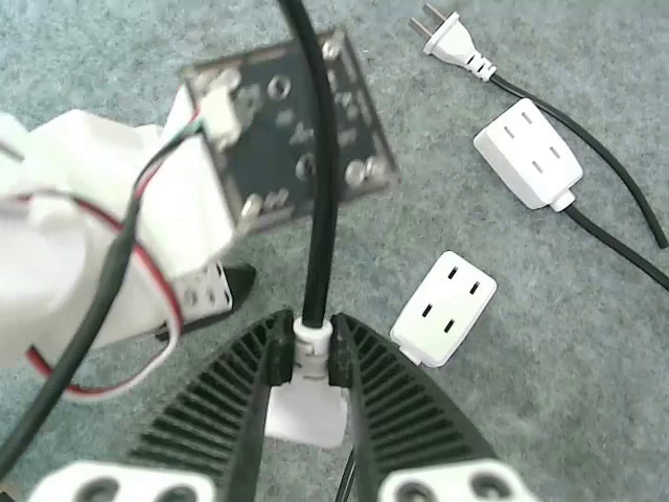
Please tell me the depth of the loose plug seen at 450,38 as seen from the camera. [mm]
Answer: Looks like 250mm.
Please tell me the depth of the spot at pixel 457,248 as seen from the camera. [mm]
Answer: Looks like 241mm.
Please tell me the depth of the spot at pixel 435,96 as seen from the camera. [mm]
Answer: Looks like 256mm.
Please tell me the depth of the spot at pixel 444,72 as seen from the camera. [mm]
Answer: Looks like 259mm.
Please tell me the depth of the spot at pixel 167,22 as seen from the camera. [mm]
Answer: Looks like 260mm.
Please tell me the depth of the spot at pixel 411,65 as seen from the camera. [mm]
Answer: Looks like 259mm.
